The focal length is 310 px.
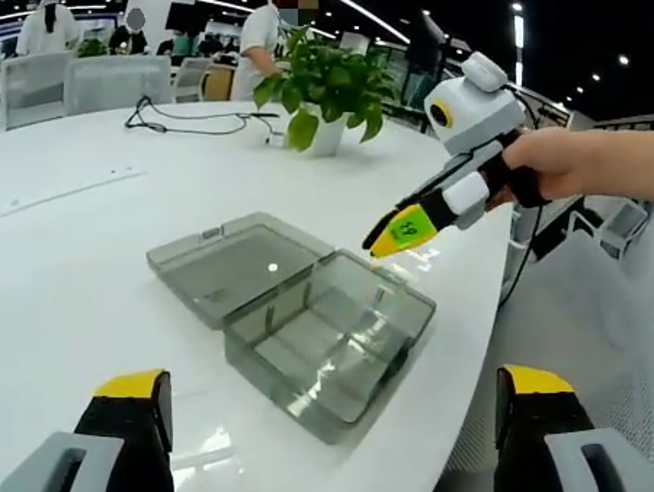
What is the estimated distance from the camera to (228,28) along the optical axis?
408.4 centimetres

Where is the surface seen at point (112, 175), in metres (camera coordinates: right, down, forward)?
(-0.362, -0.116, 0.414)

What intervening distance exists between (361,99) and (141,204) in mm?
502

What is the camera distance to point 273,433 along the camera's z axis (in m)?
0.18

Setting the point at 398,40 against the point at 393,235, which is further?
the point at 398,40

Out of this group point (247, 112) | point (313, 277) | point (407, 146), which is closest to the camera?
point (313, 277)

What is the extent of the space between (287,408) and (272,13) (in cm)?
184.6

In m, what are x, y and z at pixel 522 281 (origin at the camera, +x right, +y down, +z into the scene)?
(0.291, 0.055, 0.388)

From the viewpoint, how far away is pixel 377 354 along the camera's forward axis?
0.863 ft

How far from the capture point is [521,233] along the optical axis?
3.957ft

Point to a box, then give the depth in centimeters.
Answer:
(324, 344), 26.1 centimeters

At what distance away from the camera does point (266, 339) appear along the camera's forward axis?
0.25 meters

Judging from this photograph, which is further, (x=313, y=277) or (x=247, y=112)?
(x=247, y=112)

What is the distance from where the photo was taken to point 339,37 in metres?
4.75

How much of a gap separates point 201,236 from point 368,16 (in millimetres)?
5895

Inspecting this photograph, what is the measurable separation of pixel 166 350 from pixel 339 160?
625mm

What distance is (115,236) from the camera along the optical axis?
298 mm

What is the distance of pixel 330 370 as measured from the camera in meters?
0.24
